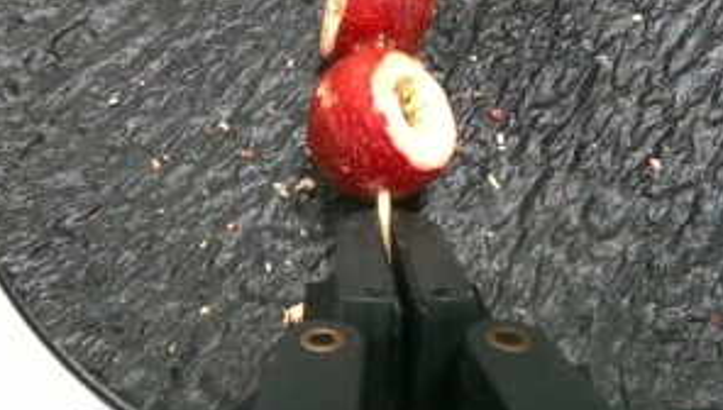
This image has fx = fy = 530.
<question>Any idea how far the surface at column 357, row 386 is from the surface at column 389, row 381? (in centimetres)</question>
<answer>2.0</answer>
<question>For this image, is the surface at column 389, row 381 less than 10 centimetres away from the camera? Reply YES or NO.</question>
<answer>YES</answer>
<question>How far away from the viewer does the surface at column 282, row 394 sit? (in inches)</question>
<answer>2.4</answer>
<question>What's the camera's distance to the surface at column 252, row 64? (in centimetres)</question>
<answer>13.1</answer>
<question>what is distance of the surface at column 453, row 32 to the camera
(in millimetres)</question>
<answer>142</answer>
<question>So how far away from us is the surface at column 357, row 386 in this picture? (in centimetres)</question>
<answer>6.2</answer>
